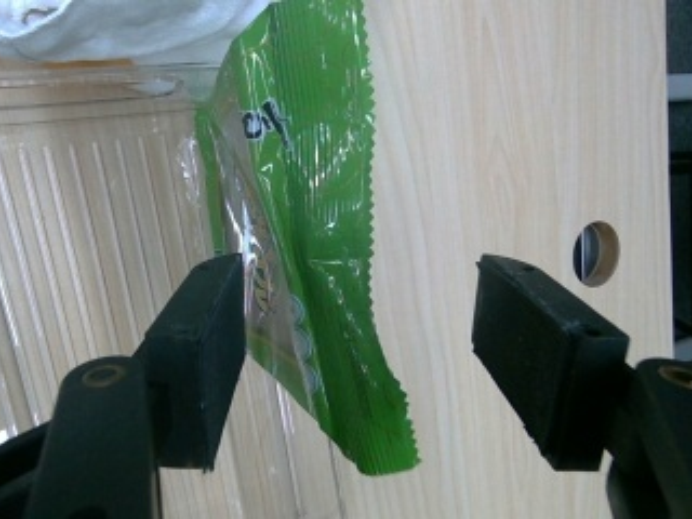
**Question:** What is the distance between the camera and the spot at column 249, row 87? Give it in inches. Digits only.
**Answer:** 4

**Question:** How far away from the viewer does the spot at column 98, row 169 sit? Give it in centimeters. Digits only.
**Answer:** 22

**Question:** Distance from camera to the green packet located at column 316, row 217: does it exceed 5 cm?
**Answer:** Yes

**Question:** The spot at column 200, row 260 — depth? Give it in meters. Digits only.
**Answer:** 0.24

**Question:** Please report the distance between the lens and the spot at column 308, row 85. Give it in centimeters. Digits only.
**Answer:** 11

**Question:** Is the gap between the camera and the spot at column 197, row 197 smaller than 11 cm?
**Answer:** No

